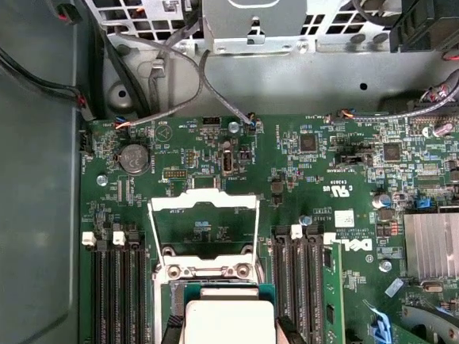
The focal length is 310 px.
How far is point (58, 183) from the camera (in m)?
0.20
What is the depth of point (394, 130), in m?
0.22
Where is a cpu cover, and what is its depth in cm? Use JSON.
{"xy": [204, 195], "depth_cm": 16.7}
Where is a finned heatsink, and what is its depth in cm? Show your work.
Location: (434, 242)
Edges: (432, 213), (435, 276)
Span in the image = √((435 − 432)² + (276 − 213)²) = 63 px
Physical span ≈ 4.1 cm
Depth = focal length × physical span ÷ span in the image = 310 × 4.1 ÷ 63 = 20.2 cm
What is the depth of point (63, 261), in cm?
20.4
